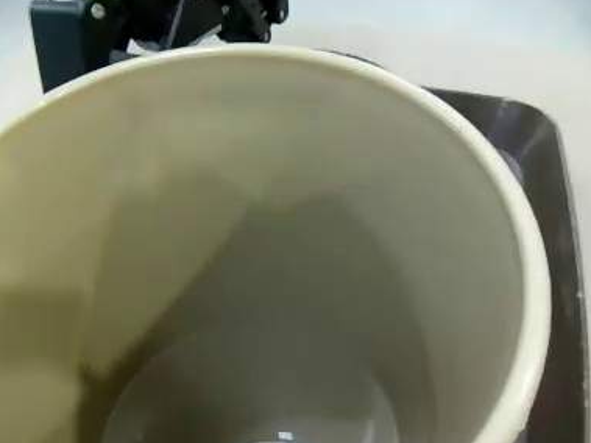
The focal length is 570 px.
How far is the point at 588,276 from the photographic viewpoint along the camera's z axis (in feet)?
0.845

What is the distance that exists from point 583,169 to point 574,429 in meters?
0.183

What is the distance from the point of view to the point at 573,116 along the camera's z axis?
1.141 ft

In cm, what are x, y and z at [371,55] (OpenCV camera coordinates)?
(5.7, -12.4, 40.7)

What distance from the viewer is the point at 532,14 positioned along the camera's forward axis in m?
2.292

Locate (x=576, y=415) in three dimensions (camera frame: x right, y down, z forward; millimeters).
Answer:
(106, 70, 185)

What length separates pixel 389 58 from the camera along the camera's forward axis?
40.3 centimetres

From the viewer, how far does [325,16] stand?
90.53 inches

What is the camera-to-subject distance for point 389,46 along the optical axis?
0.416 metres

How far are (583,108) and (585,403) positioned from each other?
242mm

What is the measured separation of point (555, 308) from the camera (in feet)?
0.751

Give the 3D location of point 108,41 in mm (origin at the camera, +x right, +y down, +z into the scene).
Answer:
(-64, -64, 185)

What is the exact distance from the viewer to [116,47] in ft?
0.627

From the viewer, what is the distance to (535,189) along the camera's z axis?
11.31 inches
